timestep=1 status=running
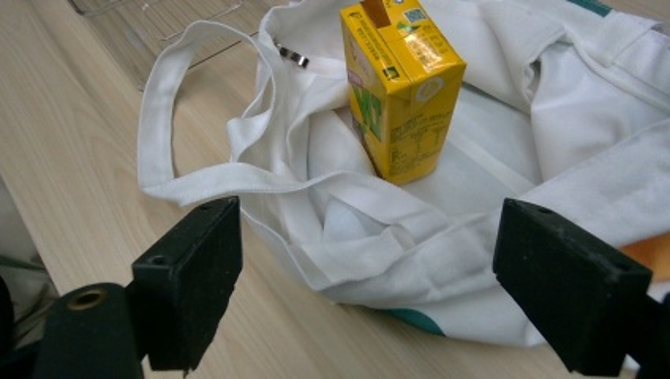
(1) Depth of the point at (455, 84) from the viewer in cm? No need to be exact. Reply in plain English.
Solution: That's 17cm.
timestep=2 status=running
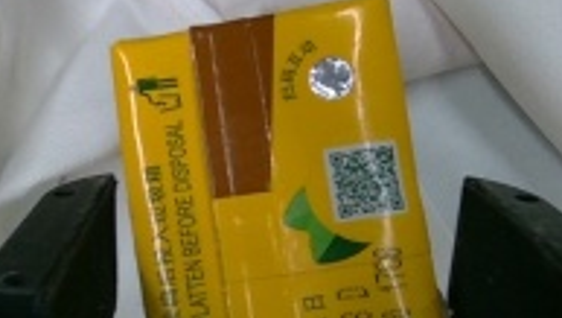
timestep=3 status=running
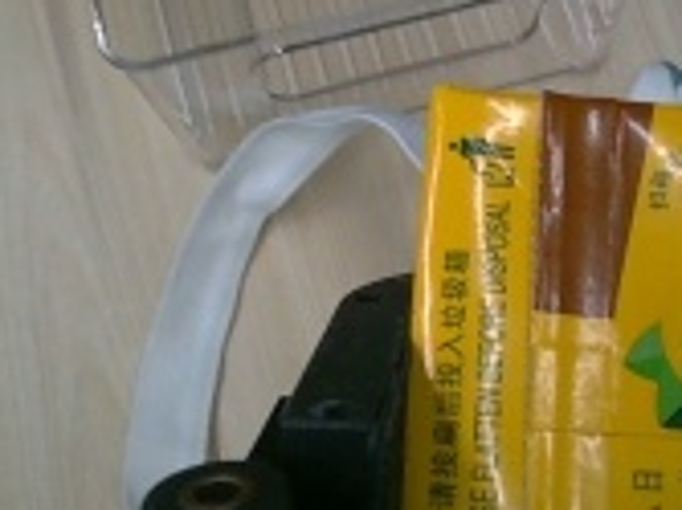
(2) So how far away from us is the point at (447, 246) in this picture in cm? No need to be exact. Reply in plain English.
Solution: Close to 9cm.
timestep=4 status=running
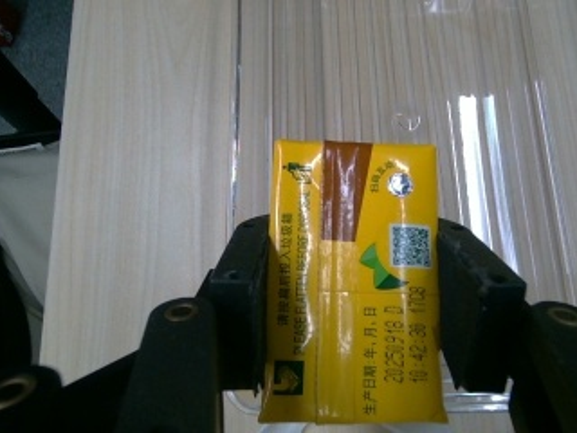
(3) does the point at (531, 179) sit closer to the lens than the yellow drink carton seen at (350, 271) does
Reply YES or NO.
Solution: NO
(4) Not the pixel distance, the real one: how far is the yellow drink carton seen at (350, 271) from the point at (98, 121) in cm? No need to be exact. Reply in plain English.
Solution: About 21cm apart.
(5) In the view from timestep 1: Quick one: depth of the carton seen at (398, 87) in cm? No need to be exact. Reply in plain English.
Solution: Close to 16cm.
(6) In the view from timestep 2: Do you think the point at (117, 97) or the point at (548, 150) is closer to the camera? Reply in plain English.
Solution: The point at (117, 97) is in front.
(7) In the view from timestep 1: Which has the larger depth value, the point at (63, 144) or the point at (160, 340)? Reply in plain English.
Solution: The point at (63, 144) is more distant.
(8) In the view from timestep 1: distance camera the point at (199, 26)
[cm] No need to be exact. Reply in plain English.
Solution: The point at (199, 26) sits about 26cm away.
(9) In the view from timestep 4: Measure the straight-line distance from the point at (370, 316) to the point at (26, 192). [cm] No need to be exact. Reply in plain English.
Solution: Looks like 34cm.
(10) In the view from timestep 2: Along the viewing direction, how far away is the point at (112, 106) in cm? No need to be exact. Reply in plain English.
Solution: 15cm from the camera.
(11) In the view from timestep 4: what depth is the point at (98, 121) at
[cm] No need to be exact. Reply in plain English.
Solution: Around 23cm.
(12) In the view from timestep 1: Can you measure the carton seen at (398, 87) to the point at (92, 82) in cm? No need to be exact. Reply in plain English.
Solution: Best guess: 30cm.
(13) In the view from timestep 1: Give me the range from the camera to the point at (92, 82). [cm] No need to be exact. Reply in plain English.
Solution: Its depth is about 31cm.
